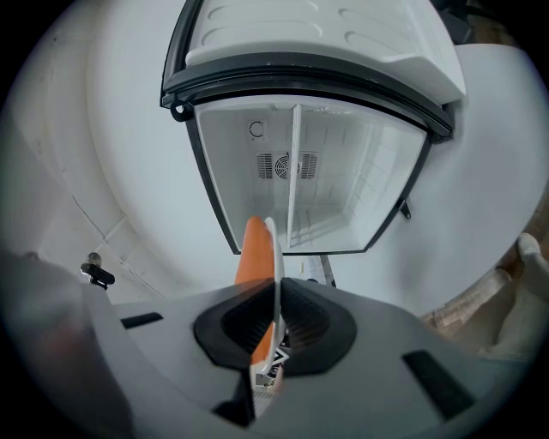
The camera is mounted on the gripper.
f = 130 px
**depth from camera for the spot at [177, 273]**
1892 millimeters.

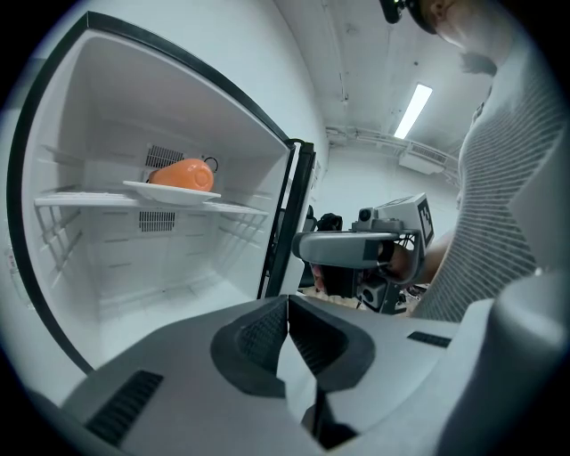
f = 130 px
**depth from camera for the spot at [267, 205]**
306 millimeters.

